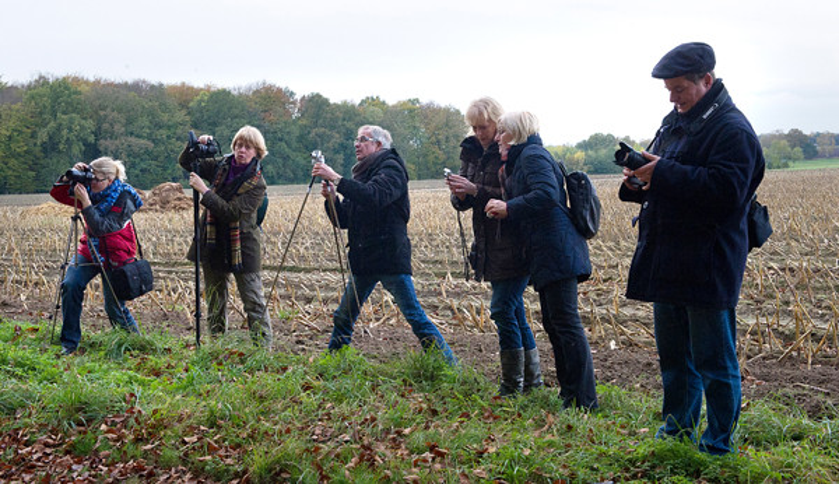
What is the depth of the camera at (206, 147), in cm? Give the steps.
Edges: (186, 146), (219, 146)
True span ~ 26.8 cm
Apparent span = 219 - 186 = 33 px
Focal length ~ 770 px
Depth = focal length * true span / apparent span = 770 * 26.8 / 33 = 625.3 cm
